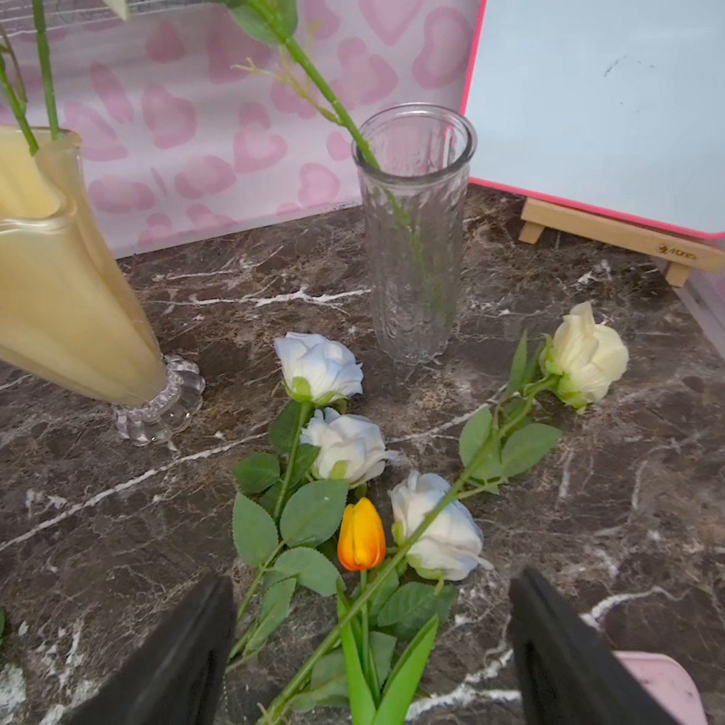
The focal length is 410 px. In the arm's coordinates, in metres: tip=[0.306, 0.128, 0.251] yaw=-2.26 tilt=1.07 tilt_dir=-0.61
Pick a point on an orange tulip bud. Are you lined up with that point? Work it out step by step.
Orange tulip bud: pixel (360, 533)
Going straight down, the gripper lands at: (408, 640)
Gap right in the image ≈ -0.030 m
Gap up in the image ≈ 0.058 m
Image right, in the arm's axes = (cos(yaw), sin(yaw)) = (cos(-2.26), sin(-2.26)) = (-0.636, -0.772)
Image up, in the arm's axes = (-sin(yaw), cos(yaw)) = (0.772, -0.636)
Move = gap right × image right + gap up × image up = -0.030 × (-0.636, -0.772) + 0.058 × (0.772, -0.636) = (0.064, -0.014) m
New position = tip + move = (0.306, 0.128) + (0.064, -0.014) = (0.370, 0.114) m
Distance to move = √(0.064² + (-0.014)²) = 0.066 m
Lined up (within 0.02 m)? 0.066 ≥ 0.02, so no
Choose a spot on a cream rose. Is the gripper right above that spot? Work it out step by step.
Cream rose: pixel (586, 355)
Going straight down, the gripper lands at: (408, 640)
Gap right in the image ≈ 0.153 m
Gap up in the image ≈ 0.179 m
Image right, in the arm's axes = (cos(yaw), sin(yaw)) = (cos(-2.26), sin(-2.26)) = (-0.636, -0.772)
Image up, in the arm's axes = (-sin(yaw), cos(yaw)) = (0.772, -0.636)
Move = gap right × image right + gap up × image up = 0.153 × (-0.636, -0.772) + 0.179 × (0.772, -0.636) = (0.041, -0.232) m
New position = tip + move = (0.306, 0.128) + (0.041, -0.232) = (0.347, -0.104) m
Distance to move = √(0.041² + (-0.232)²) = 0.236 m
Lined up (within 0.02 m)? 0.236 ≥ 0.02, so no
